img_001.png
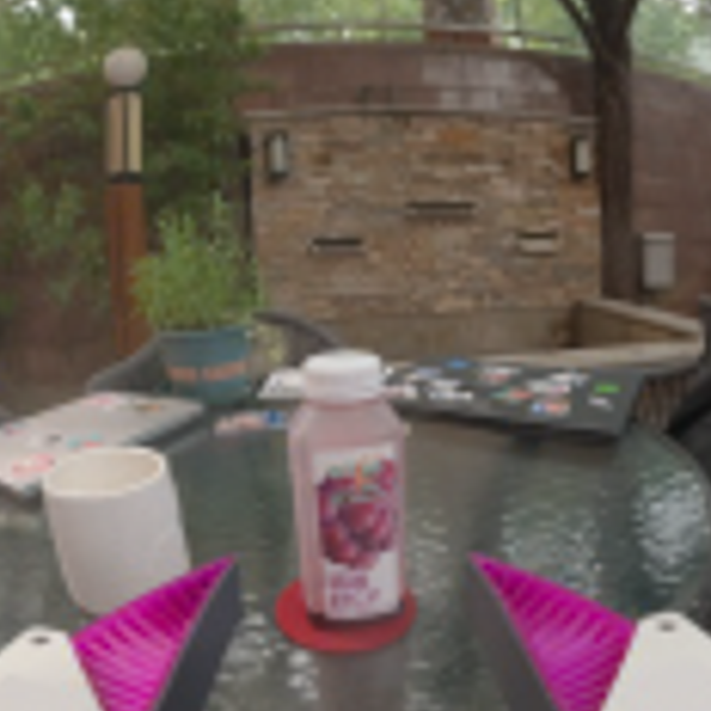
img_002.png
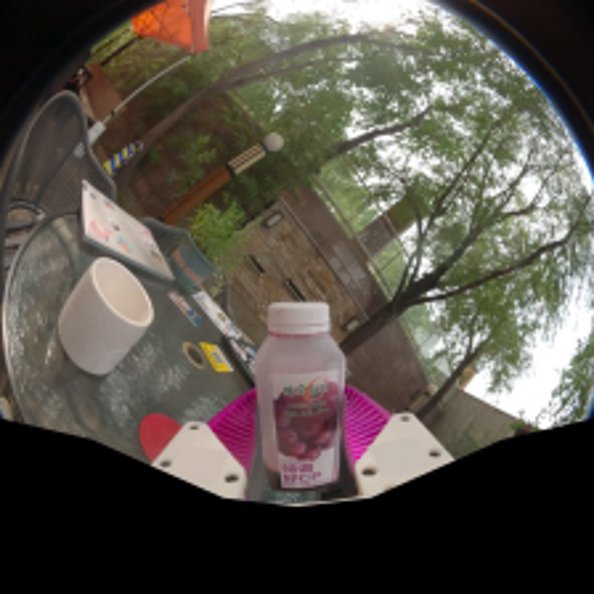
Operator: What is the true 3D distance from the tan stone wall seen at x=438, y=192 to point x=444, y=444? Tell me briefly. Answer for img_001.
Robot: They're about 2.90 m apart.
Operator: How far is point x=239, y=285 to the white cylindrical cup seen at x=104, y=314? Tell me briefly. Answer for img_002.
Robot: About 3.06 m apart.
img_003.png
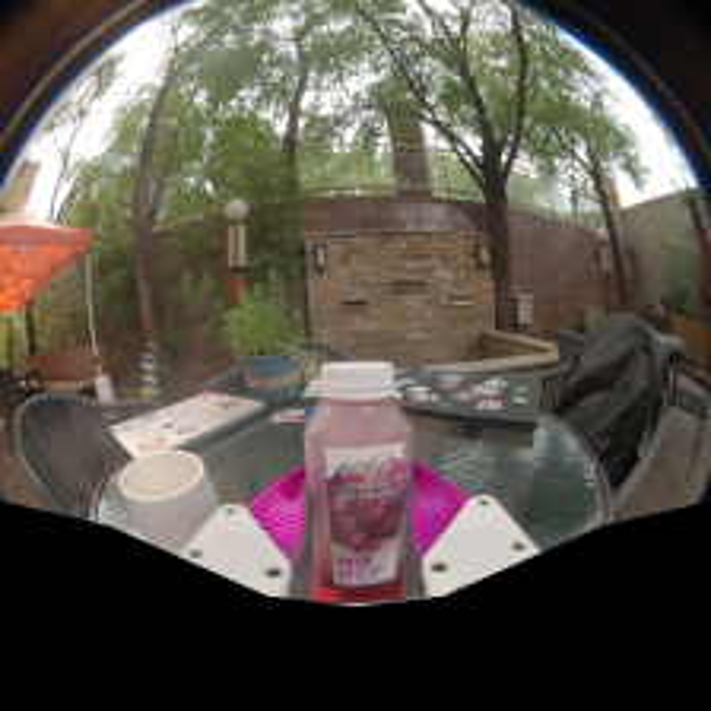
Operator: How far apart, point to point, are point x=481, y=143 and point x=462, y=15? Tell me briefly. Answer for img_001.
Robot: Around 0.98 m.
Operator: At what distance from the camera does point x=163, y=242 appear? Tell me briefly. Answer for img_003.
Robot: The depth is 2.47 m.
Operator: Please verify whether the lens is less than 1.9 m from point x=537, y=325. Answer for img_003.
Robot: No.
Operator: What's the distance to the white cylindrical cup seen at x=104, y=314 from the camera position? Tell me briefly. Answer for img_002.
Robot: About 0.14 m.
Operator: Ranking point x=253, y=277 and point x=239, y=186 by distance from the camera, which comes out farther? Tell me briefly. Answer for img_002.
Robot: Point x=253, y=277 is further away.
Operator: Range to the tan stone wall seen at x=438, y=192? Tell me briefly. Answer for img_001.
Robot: The depth is 3.23 m.
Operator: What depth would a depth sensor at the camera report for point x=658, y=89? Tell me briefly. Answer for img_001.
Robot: It's roughly 3.32 m from the lens.
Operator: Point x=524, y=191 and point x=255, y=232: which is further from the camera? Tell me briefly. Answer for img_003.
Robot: Point x=524, y=191 is more distant.
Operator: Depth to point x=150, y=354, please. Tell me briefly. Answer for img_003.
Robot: Roughly 2.50 m.
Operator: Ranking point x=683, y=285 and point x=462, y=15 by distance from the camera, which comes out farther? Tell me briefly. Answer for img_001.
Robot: Point x=683, y=285 lies farther out.
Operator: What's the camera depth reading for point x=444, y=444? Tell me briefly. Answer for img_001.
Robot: Maybe 0.58 m.
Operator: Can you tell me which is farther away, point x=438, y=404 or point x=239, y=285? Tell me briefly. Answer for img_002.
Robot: It's point x=438, y=404.
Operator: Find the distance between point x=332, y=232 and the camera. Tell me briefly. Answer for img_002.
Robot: It's 3.35 m away.
